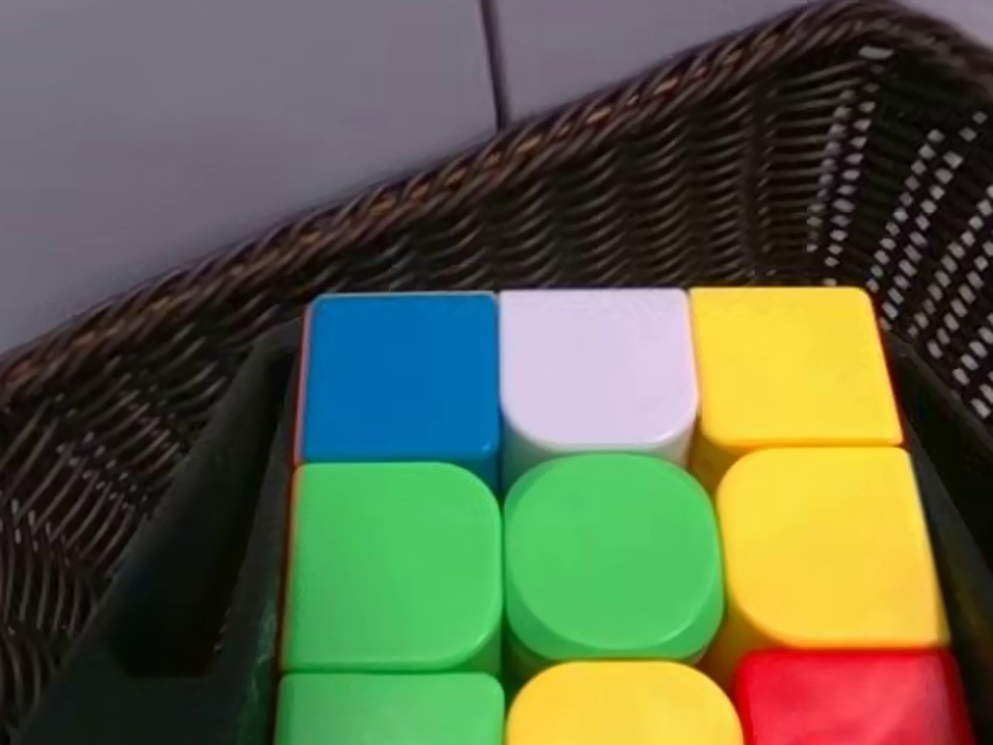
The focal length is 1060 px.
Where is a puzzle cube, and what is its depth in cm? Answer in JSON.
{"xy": [616, 593], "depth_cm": 8.3}
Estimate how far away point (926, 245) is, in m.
0.306
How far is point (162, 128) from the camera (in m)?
0.240
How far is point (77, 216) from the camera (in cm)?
25.0
